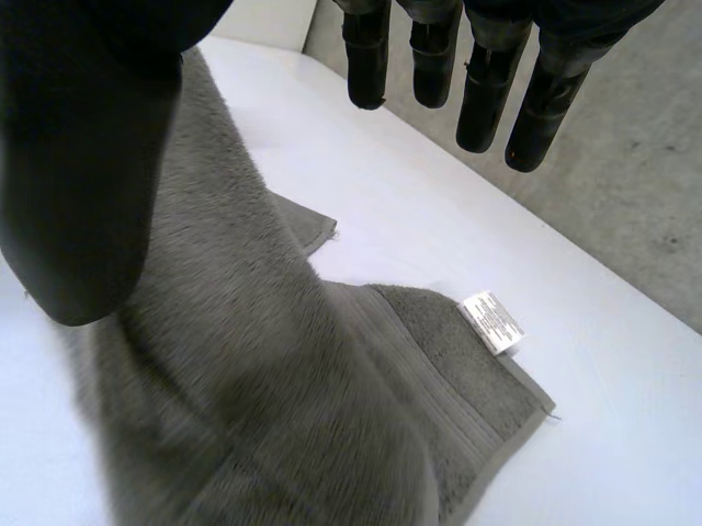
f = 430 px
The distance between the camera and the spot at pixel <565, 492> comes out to thirty-two centimetres.
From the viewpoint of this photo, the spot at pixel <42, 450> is twenty centimetres away.
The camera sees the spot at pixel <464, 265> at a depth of forty-nine centimetres.
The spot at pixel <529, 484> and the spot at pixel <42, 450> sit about thirty-one centimetres from each other.
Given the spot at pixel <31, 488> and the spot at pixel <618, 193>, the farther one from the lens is the spot at pixel <618, 193>.
